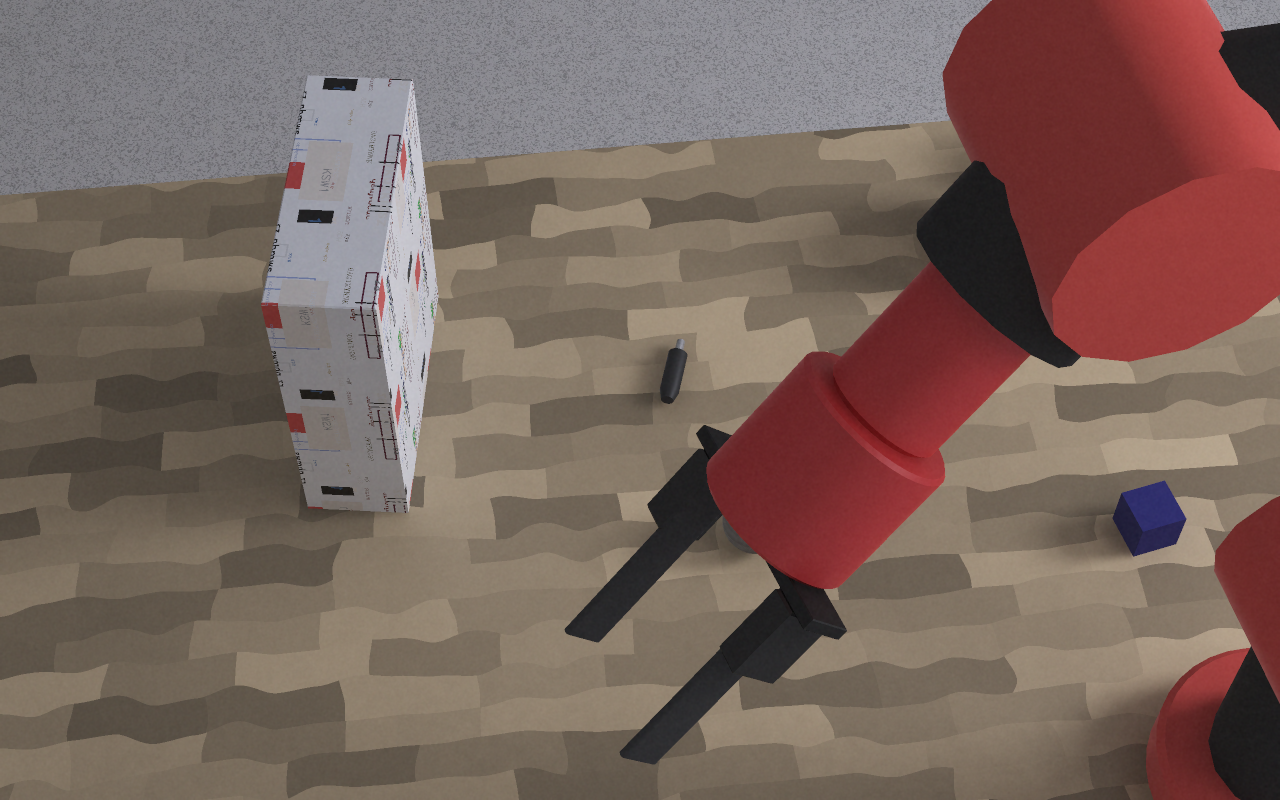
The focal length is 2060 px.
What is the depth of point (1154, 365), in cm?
131.2
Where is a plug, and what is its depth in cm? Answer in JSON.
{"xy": [673, 372], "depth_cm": 129.1}
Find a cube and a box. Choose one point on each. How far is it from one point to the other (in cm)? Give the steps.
Cube: at (1149, 518), depth ~ 121.2 cm
Box: at (353, 293), depth ~ 108.6 cm
Gap in the image plane ~ 46.8 cm
Depth gap = 121.2 - 108.6 = 12.6 cm
Distance = sqrt(gap in the image plane**2 + depth gap**2) = sqrt(46.8**2 + 12.6**2) = 48.5 cm
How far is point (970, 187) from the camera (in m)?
0.74
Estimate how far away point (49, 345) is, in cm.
131.5
